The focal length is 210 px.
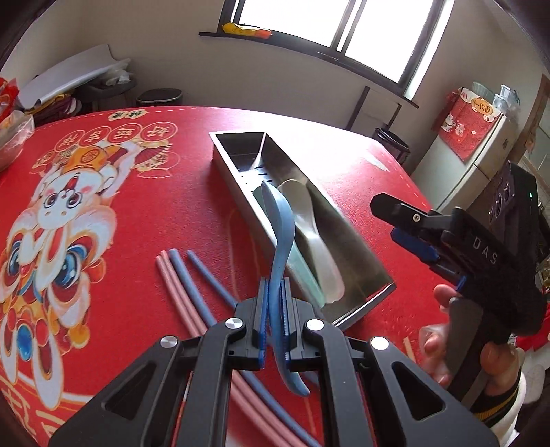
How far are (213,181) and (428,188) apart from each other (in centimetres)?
180.1

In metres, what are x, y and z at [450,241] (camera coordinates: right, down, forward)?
(0.091, 0.007, 0.080)

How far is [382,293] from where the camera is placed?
16.9 cm

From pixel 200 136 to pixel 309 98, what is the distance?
1044 mm

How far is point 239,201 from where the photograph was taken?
0.779ft

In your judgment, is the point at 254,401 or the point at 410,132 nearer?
the point at 254,401

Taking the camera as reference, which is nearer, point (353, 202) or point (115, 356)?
point (115, 356)

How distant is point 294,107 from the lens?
1.124 m

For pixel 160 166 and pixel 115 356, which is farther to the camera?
pixel 160 166

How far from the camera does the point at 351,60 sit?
979 millimetres

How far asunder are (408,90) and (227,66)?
4.435 feet

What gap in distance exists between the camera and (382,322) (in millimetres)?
195

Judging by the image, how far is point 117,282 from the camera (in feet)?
0.494

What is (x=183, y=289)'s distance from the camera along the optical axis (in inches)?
6.50

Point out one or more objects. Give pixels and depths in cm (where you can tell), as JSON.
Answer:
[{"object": "long steel tray", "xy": [347, 240], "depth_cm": 22.1}, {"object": "fridge", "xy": [474, 178]}, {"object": "blue spoon", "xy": [280, 233], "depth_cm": 12.7}]

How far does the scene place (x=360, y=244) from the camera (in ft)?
0.676

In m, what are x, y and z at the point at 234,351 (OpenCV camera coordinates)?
(-0.015, 0.046, 0.069)

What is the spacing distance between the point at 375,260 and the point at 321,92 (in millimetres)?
1238
